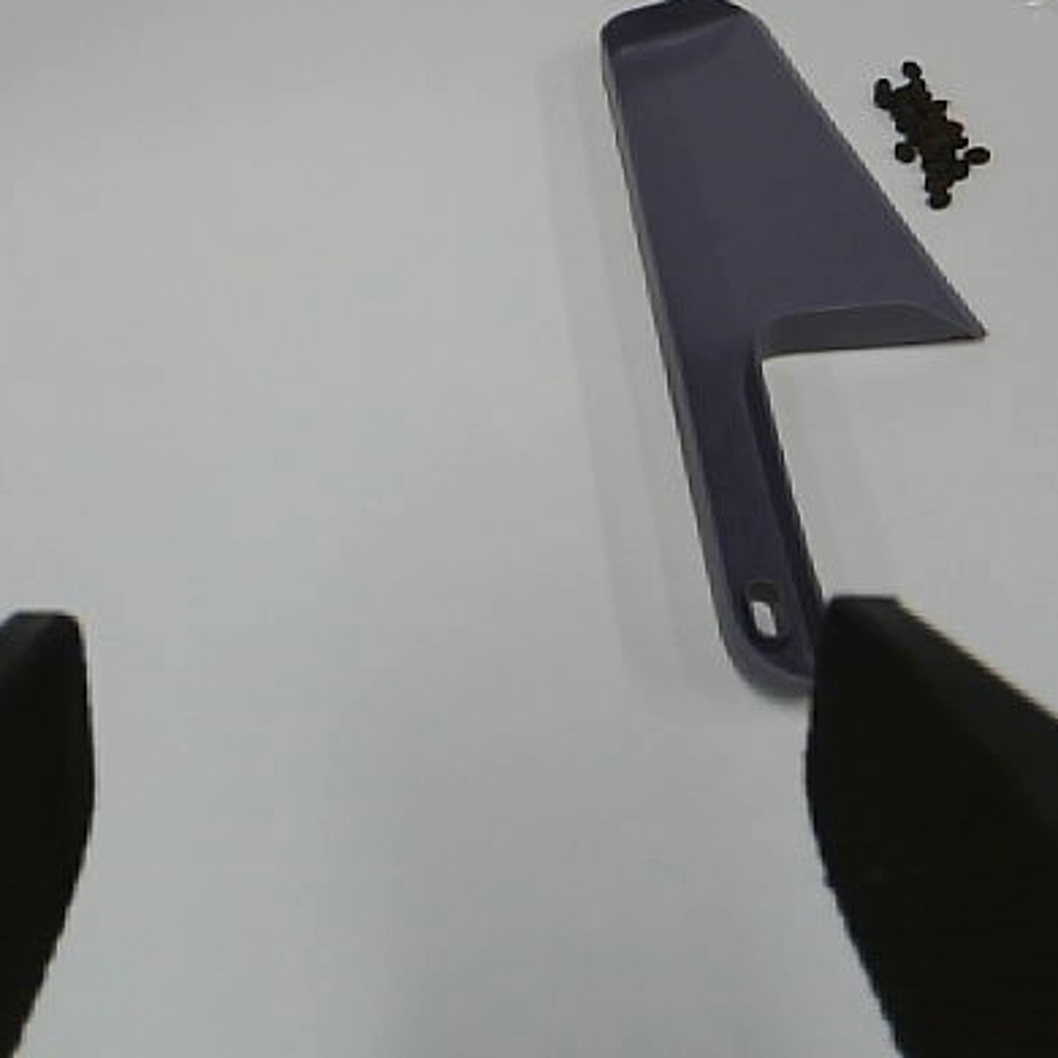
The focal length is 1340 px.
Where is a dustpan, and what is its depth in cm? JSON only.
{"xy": [777, 272], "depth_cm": 49.4}
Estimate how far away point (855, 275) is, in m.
0.492
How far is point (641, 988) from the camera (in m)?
0.336
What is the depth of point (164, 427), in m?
0.459
